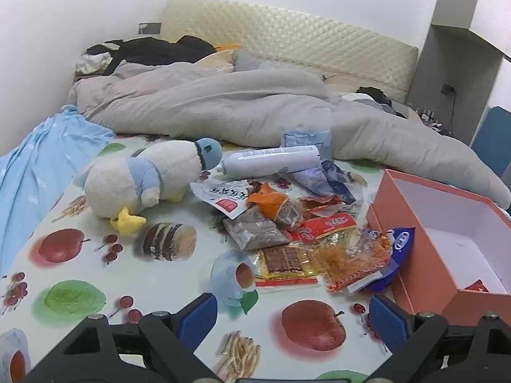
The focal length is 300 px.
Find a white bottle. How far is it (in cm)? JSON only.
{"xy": [256, 163], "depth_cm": 61.5}
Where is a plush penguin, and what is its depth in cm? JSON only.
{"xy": [120, 187], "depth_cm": 38.0}
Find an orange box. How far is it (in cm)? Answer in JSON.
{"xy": [466, 241], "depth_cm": 65.0}
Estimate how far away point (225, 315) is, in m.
0.353
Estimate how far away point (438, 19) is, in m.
1.534
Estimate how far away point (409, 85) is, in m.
1.913
